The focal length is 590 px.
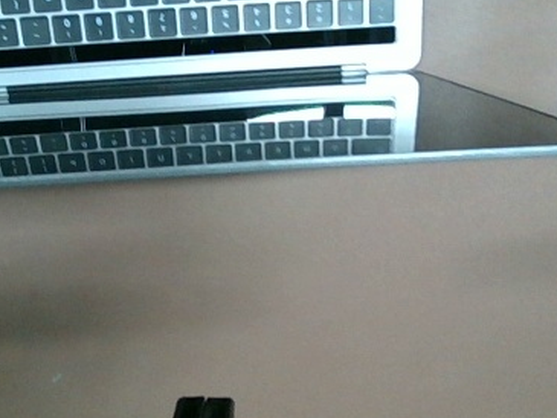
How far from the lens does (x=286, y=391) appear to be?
0.434m

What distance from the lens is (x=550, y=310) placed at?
0.437 meters

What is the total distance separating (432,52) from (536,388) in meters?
0.265

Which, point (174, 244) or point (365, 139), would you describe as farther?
point (174, 244)

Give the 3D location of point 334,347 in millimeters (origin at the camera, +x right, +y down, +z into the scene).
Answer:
(40, 99, 427)

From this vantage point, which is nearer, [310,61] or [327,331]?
[310,61]

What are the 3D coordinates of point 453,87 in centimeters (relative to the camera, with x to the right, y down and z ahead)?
(9.0, -6.2, 30.9)

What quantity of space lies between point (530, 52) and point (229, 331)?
0.885 ft

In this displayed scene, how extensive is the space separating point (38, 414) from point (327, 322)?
22.0 centimetres

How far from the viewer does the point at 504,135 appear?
0.198 m

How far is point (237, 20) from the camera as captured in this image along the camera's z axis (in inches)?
13.84

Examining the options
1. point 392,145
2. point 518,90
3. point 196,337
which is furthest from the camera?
point 196,337

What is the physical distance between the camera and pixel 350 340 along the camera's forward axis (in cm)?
42.7

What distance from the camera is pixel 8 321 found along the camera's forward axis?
396 mm

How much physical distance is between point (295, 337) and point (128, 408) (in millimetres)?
132

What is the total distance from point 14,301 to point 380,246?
0.829ft

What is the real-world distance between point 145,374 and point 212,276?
9.0cm

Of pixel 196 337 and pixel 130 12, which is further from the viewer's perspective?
pixel 196 337

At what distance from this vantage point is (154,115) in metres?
0.305

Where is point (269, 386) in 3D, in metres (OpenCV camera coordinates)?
(-0.007, 0.130, 0.431)

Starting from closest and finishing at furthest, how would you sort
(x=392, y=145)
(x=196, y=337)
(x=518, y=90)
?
1. (x=392, y=145)
2. (x=518, y=90)
3. (x=196, y=337)

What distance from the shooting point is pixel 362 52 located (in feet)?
1.200

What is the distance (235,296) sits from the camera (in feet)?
1.339
